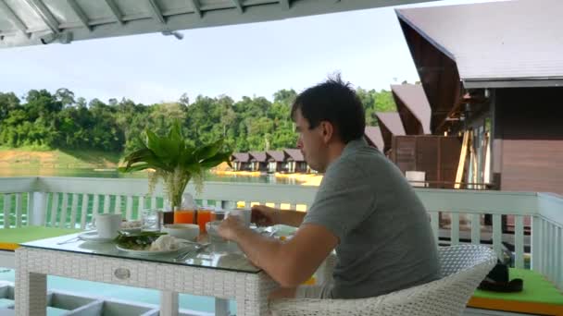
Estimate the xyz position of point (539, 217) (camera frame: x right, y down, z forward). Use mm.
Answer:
(1692, 392, 2840)

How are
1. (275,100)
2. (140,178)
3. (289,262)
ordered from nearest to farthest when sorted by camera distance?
(289,262)
(140,178)
(275,100)

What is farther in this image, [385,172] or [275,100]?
[275,100]

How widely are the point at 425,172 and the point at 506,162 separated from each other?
9.53 ft

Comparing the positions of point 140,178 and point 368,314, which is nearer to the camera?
point 368,314

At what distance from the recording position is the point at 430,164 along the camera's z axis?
9.30m

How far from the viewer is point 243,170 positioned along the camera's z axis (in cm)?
666

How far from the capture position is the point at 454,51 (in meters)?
5.74

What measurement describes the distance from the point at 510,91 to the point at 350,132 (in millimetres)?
5786

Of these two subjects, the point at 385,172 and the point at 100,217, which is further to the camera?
the point at 100,217

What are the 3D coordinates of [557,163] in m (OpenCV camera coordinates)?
(3.84, 0.07, 6.01)

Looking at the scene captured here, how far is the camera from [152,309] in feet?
9.81

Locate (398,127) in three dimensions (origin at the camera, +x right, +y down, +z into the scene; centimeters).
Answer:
(438, -116, 1619)

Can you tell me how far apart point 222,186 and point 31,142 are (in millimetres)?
11603

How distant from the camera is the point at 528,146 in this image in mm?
6129

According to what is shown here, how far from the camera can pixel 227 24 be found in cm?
342

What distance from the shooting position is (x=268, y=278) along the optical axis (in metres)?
1.25

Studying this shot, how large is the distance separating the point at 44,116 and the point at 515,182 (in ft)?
44.2

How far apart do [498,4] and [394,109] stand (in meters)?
10.4

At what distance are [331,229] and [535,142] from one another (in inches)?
240

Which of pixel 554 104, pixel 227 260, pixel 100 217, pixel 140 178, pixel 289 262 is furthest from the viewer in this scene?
pixel 554 104

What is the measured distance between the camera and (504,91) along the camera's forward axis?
6.21m

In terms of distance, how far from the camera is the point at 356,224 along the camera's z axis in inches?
44.5
